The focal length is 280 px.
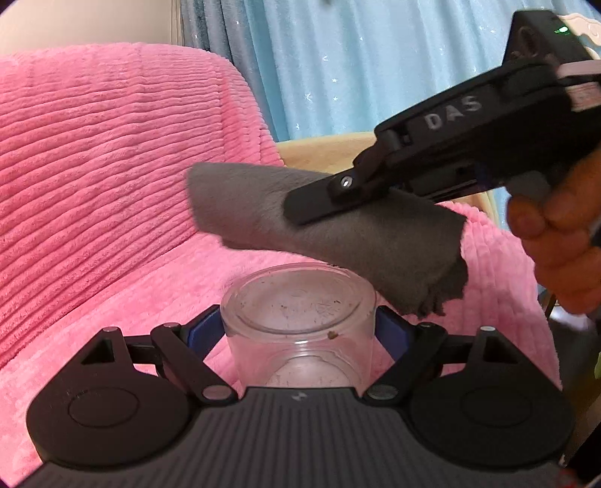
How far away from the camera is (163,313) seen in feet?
1.03

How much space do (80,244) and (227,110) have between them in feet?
1.24

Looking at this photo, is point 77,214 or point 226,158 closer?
point 77,214

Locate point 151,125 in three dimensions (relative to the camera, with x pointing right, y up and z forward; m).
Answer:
(-0.235, 0.192, 0.355)

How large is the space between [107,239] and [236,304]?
0.31 metres

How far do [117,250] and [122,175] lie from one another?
0.10 meters

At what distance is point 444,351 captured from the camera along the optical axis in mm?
85

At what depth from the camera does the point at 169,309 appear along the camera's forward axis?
12.66 inches

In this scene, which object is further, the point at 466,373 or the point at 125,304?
the point at 125,304

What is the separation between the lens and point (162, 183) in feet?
1.28

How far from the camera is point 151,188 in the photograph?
375mm

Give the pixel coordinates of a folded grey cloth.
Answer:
(338,232)

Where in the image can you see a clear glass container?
[299,319]

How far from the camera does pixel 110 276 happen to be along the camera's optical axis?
0.33 meters

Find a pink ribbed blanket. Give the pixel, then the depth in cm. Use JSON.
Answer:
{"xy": [94, 168], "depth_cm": 28.2}

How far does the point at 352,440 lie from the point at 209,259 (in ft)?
1.35

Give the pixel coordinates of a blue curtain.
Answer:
(357, 63)

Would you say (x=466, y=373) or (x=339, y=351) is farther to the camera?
(x=339, y=351)

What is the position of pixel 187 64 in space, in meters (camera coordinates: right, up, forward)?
(-0.213, 0.339, 0.397)

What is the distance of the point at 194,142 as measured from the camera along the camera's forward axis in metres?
0.44

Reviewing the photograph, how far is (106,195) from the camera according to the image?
0.996ft
